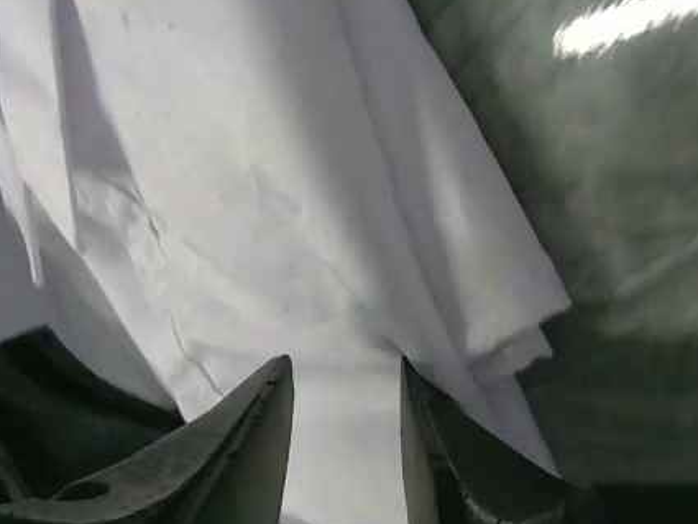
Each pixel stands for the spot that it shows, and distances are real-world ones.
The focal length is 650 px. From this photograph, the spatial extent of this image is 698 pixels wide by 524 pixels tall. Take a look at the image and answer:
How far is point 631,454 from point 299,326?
0.085m

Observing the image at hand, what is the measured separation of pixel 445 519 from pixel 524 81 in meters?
0.068

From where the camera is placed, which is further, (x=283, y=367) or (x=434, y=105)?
(x=283, y=367)

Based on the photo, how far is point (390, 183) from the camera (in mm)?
125

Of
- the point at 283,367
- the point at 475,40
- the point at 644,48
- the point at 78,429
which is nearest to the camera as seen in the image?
the point at 644,48

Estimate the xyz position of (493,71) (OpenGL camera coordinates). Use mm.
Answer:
(24, 31, -107)

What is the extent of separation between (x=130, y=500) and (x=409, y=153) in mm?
77

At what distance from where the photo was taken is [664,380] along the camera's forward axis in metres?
0.097

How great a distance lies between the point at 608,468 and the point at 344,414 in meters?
0.072

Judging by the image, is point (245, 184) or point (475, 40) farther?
point (245, 184)

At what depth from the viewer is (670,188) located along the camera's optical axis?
0.285ft

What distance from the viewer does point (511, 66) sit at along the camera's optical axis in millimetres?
103

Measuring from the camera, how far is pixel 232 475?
9.1 centimetres

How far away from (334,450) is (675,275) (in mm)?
113

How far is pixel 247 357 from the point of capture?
19.2 centimetres

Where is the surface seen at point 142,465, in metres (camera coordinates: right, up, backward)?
(-0.027, -0.027, -0.085)

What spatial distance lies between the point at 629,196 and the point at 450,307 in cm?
4.1

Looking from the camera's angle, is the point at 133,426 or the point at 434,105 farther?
the point at 133,426

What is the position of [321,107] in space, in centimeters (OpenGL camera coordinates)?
(-0.5, 3.0, -12.6)

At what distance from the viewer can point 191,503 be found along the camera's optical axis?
73 mm

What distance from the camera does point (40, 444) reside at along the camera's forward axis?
0.314 m

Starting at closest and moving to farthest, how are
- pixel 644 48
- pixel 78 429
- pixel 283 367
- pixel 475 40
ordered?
pixel 644 48 < pixel 475 40 < pixel 283 367 < pixel 78 429

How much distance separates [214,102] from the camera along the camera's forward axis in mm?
148
